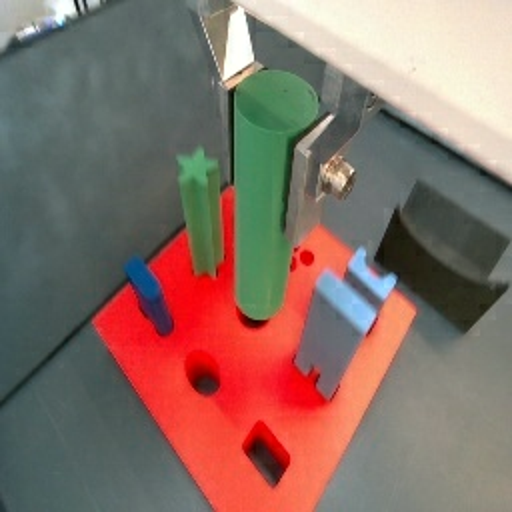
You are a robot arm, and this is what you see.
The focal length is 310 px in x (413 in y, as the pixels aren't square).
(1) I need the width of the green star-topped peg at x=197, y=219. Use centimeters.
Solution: 3.3 cm
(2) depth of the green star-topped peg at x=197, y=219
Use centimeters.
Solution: 28.1 cm
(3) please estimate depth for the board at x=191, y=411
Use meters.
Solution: 0.267 m
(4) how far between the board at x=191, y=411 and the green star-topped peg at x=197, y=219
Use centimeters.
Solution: 12.5 cm
